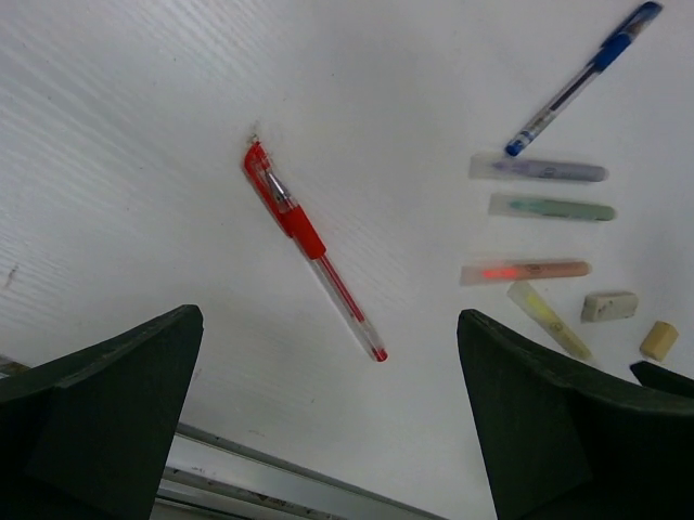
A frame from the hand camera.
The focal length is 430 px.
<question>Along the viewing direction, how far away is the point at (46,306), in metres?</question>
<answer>around 0.185 m</answer>
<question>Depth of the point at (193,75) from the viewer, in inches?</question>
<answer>around 7.3 in</answer>
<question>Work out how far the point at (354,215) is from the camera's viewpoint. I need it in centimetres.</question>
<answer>around 23.4 cm</answer>
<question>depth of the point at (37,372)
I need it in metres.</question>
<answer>around 0.087 m</answer>
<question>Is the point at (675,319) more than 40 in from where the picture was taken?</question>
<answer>no</answer>
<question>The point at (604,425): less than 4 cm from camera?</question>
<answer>no</answer>
